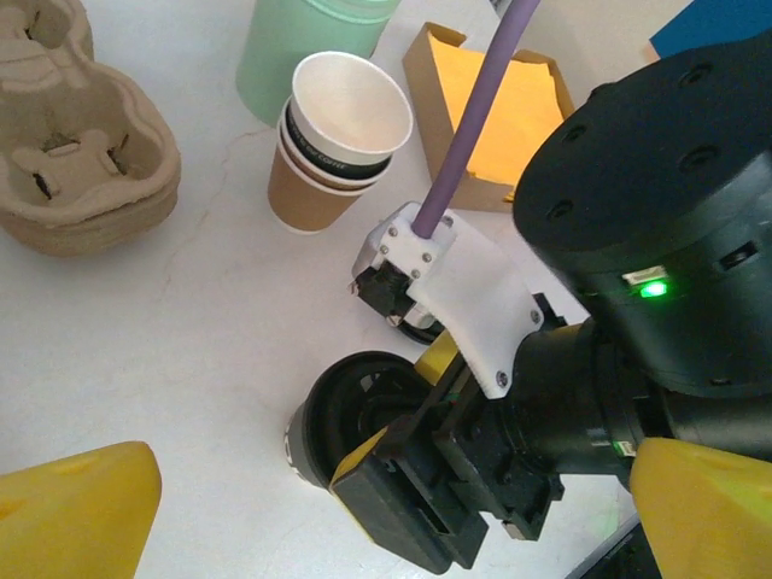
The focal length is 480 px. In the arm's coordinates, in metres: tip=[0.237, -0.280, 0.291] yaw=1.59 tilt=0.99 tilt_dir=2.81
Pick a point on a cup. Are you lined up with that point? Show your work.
Cup: pixel (350, 115)
Spot straight below the gripper: (202, 503)
Error right in the image ≈ 0.044 m
Error up in the image ≈ 0.248 m
Image right, in the arm's axes = (cos(yaw), sin(yaw)) = (cos(1.59), sin(1.59)) = (-0.019, 1.000)
Image up, in the arm's axes = (-sin(yaw), cos(yaw)) = (-1.000, -0.019)
Move = error right × image right + error up × image up = 0.044 × (-0.019, 1.000) + 0.248 × (-1.000, -0.019) = (-0.249, 0.039) m
Target = tip + move = (0.237, -0.280) + (-0.249, 0.039) = (-0.012, -0.241) m
Length of the move = √((-0.249)² + 0.039²) = 0.252 m
Lined up (within 0.02 m)? 0.252 ≥ 0.02, so no
